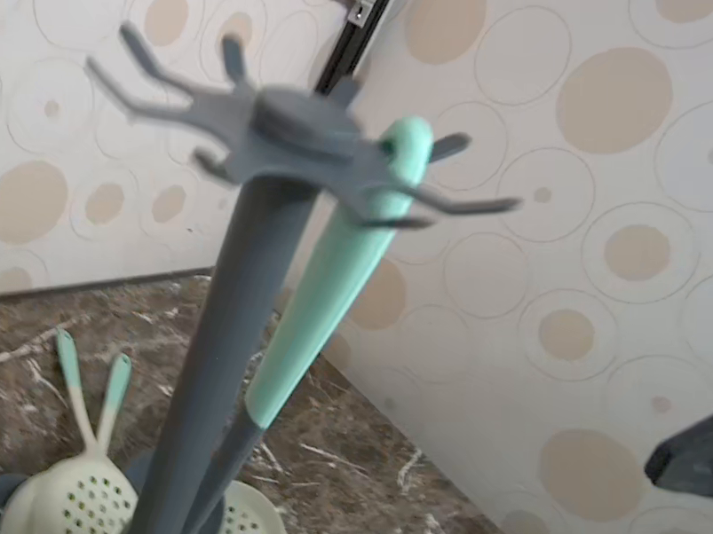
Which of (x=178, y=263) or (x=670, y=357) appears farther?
(x=178, y=263)

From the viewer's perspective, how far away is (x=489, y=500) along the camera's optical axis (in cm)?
87.0

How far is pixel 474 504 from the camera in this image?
31.55 inches

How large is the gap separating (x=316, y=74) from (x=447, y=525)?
0.59 m

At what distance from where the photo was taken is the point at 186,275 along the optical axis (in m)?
0.89

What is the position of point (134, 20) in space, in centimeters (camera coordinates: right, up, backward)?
(-23.5, 24.7, -60.7)

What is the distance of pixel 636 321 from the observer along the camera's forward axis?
780 mm

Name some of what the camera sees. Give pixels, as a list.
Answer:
- teal handle [335,286]

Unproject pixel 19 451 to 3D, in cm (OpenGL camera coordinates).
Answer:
(-29.9, -15.6, -47.0)

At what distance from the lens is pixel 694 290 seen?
75.2 cm

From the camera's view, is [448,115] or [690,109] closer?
[690,109]

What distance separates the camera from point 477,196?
33.42 inches

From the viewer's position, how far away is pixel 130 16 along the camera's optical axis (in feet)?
1.98

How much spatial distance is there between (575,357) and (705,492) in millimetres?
554

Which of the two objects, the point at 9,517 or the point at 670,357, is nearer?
the point at 9,517

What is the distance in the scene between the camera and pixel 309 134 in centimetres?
13.4

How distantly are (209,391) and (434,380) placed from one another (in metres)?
0.75
